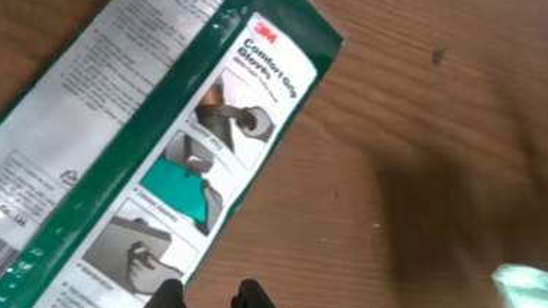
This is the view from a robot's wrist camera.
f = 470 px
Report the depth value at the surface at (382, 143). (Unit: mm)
352 mm.
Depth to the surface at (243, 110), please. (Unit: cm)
28.0 cm.
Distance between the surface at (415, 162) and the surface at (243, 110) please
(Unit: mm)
151 mm.
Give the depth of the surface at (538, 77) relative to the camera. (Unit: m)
0.442 m.
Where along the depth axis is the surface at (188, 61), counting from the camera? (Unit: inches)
10.6 in.
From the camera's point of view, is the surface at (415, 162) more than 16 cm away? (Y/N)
Y.
